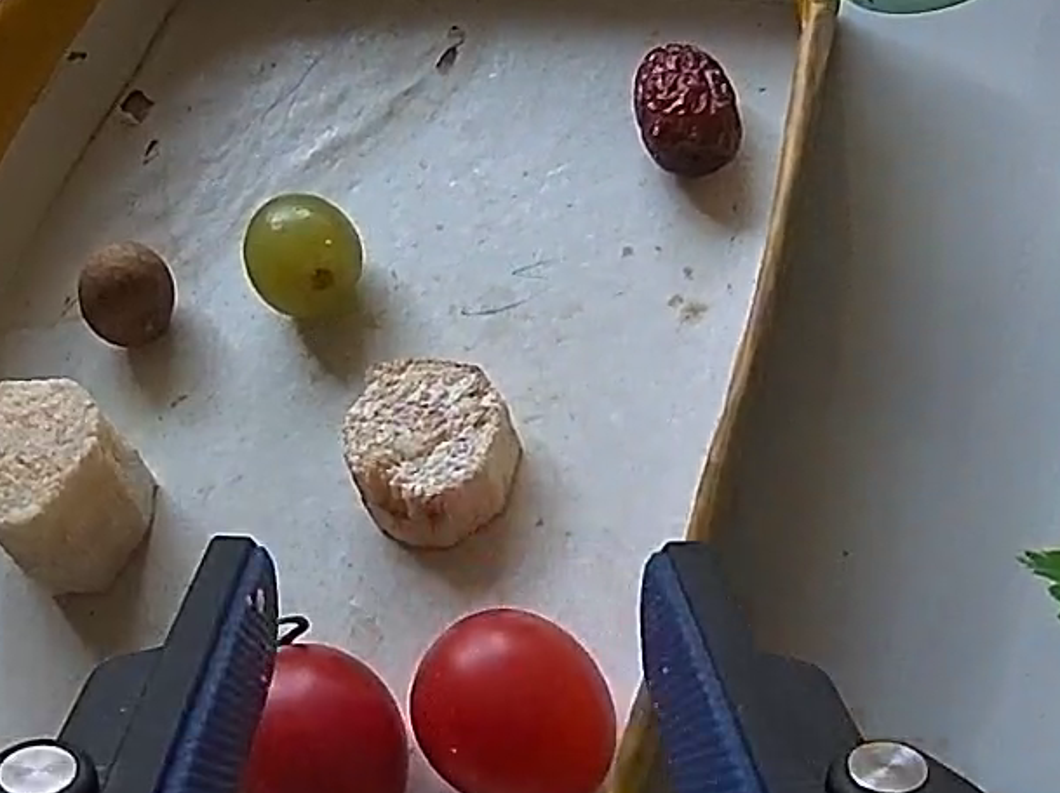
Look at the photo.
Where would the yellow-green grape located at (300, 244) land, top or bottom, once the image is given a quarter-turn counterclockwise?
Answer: bottom
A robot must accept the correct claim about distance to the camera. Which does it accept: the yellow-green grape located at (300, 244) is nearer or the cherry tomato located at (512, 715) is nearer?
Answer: the cherry tomato is nearer
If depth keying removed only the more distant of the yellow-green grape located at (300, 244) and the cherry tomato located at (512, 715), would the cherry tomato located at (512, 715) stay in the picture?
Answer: yes
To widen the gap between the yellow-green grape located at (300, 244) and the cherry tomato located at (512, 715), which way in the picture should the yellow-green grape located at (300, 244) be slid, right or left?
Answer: left
